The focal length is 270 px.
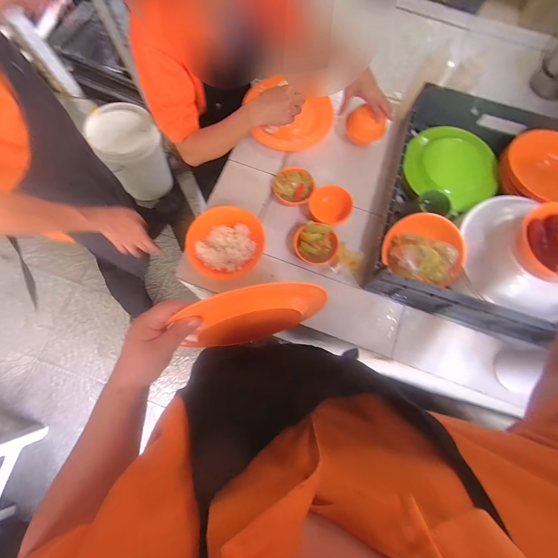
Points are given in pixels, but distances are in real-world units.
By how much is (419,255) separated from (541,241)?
220 mm

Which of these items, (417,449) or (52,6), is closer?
(417,449)

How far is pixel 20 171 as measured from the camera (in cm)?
53.8

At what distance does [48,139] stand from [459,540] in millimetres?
865

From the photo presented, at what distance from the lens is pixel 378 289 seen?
0.659 metres

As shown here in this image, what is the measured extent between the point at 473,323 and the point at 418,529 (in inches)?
24.40

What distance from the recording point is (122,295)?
3.724ft

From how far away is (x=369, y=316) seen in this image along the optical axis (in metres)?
0.658

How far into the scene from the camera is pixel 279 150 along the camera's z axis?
2.488 feet

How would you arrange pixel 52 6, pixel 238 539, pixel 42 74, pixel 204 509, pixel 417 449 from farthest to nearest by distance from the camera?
pixel 52 6, pixel 42 74, pixel 417 449, pixel 204 509, pixel 238 539

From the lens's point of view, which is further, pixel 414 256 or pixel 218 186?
pixel 218 186

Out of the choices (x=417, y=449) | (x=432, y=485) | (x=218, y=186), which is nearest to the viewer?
(x=432, y=485)

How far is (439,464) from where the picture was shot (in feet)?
0.735

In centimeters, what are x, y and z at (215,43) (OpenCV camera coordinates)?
(-14.2, -52.9, 61.7)

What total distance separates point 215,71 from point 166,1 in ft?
0.530

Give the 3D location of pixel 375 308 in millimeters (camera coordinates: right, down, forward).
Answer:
(230, 71, 656)

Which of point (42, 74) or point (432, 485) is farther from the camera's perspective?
point (42, 74)

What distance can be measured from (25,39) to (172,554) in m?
1.821

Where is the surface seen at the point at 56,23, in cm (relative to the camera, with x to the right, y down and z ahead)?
(-119.2, -136.6, 147.2)

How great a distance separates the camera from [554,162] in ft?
2.332

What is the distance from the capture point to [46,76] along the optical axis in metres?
1.251

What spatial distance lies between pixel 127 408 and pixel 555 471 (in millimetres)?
414

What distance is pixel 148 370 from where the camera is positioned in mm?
331
